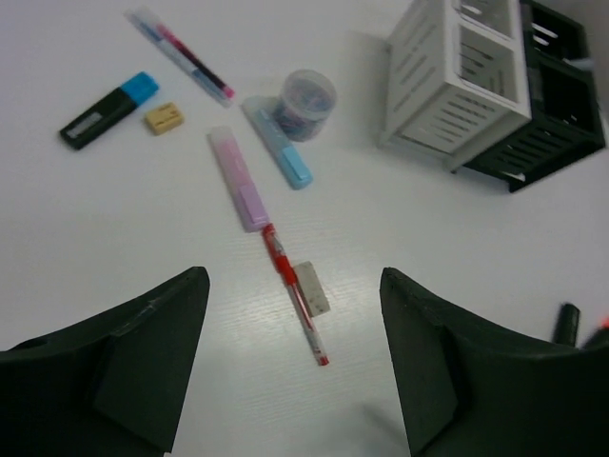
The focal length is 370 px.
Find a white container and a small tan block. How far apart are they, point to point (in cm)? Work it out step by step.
White container: pixel (458, 97), depth ≈ 37.3 cm
Small tan block: pixel (164, 118), depth ≈ 37.3 cm
Offset across the image ≈ 29.7 cm
Depth offset = 37.3 − 37.3 = 0.0 cm
Straight-line distance = √(offset across the image² + depth offset²) = √(29.7² + 0.0²) = 29.7 cm
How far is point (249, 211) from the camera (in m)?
0.367
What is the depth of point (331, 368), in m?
0.360
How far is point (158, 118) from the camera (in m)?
0.371
